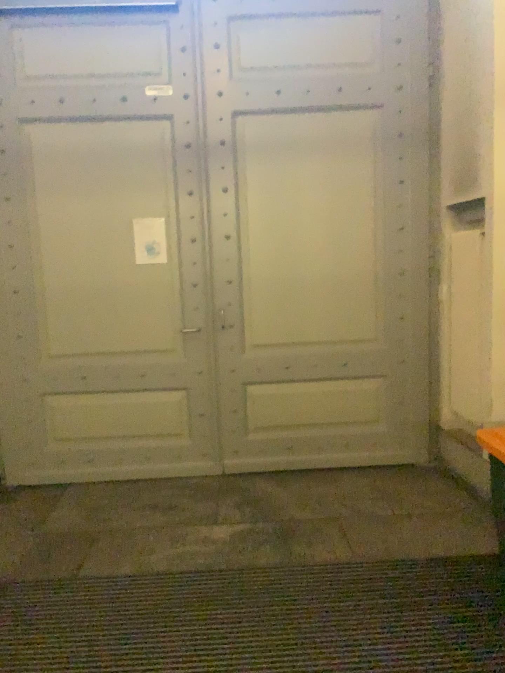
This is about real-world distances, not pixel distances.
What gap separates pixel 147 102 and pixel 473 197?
216 centimetres

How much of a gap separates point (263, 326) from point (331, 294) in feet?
1.71

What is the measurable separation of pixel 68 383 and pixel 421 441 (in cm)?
251

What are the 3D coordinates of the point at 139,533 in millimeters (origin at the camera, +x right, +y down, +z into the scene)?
(-622, 1136, 3133)

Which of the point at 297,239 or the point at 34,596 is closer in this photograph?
the point at 34,596

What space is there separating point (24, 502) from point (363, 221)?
2.91 metres

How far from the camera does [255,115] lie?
3.74 meters

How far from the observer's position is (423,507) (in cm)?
331

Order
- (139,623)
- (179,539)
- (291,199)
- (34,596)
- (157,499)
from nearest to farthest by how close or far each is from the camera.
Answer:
(139,623) → (34,596) → (179,539) → (157,499) → (291,199)

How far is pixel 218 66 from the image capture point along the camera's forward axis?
3.69 meters

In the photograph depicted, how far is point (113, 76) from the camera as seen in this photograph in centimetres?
369

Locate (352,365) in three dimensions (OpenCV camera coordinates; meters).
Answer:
(0.71, 0.26, 3.97)

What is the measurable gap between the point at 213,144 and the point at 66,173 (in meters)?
1.00

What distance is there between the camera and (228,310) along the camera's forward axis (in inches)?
153

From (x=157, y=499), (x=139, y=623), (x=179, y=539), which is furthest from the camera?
(x=157, y=499)

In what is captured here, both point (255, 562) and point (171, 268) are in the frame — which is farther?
point (171, 268)

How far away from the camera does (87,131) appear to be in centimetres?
373

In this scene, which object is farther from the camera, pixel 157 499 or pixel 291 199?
pixel 291 199

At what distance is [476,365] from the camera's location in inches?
138

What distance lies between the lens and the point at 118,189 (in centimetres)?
378

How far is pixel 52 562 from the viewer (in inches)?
113

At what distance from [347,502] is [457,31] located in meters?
3.03

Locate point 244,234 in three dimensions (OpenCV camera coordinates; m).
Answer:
(-0.05, -0.65, 3.83)
